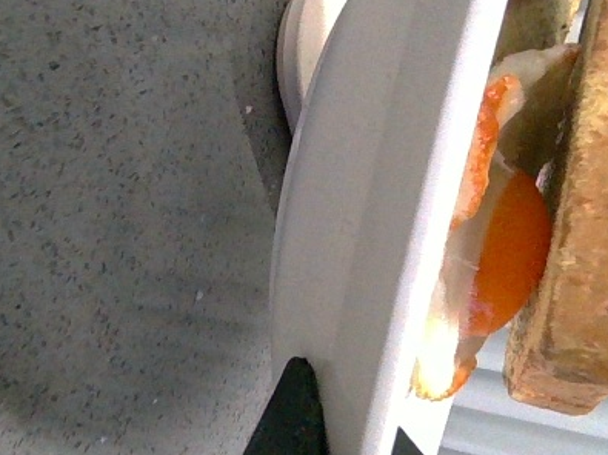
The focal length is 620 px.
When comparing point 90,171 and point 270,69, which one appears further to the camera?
point 270,69

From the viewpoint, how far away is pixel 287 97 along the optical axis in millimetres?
253

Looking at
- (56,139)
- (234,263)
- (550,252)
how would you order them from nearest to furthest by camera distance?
(550,252) < (56,139) < (234,263)

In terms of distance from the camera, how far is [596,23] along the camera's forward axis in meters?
0.107

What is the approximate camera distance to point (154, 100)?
0.185m

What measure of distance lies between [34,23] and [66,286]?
64 millimetres

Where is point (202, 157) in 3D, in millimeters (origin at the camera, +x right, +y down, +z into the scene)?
(-36, -24, 213)

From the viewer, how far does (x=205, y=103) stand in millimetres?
212

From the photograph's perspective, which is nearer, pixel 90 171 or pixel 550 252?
pixel 550 252

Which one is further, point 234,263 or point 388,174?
point 234,263

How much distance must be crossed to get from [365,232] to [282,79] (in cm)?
18.5

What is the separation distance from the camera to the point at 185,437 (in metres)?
0.219

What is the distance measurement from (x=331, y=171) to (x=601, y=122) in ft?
0.144

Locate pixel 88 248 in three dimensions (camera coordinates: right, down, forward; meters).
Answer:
(-0.058, 0.006, 0.161)

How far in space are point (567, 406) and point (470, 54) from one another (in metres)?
0.078

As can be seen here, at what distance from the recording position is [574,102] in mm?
107

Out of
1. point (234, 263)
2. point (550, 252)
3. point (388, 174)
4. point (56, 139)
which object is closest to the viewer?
point (388, 174)

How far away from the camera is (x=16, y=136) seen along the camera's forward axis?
0.442 feet

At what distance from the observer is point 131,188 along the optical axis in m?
0.177

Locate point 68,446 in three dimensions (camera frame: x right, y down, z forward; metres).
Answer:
(-0.064, 0.060, 0.160)

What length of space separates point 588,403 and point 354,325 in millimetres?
57

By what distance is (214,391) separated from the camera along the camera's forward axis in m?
0.237

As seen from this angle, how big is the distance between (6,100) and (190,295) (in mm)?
100
